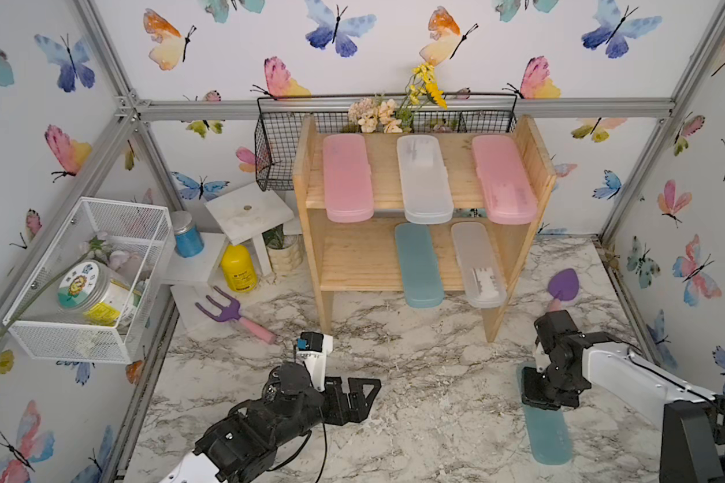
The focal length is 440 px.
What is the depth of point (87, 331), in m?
0.666
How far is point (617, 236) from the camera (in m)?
1.225
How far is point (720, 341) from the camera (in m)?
0.847
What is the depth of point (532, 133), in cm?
72.7
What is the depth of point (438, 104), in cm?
89.7
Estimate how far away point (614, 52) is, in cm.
89.5
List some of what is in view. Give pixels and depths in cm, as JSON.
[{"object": "round colourful tin", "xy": [85, 284], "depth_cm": 64.4}, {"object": "yellow bottle", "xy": [238, 271], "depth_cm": 103.5}, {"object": "white step block", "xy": [187, 277], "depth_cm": 96.7}, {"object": "white small stool", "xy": [247, 212], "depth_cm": 97.3}, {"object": "white wire mesh box", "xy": [91, 297], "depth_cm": 63.4}, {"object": "artificial flowers bunch", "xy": [370, 115], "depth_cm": 83.9}]
